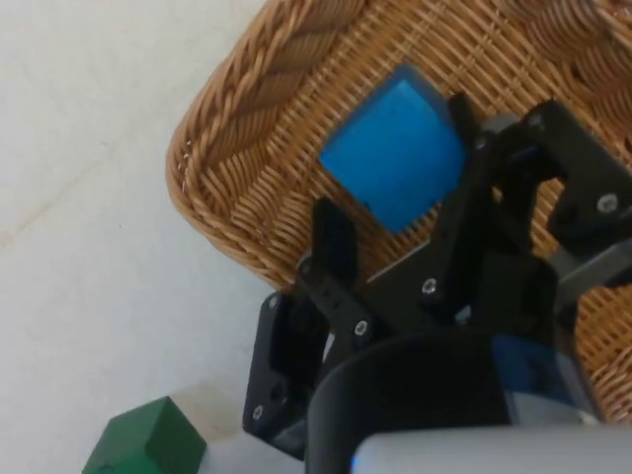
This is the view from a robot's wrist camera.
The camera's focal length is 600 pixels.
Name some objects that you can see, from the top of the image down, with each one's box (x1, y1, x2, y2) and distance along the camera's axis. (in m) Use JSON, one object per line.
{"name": "wicker basket", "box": [167, 0, 632, 421], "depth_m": 0.296}
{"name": "green cube", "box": [83, 397, 206, 474], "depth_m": 0.383}

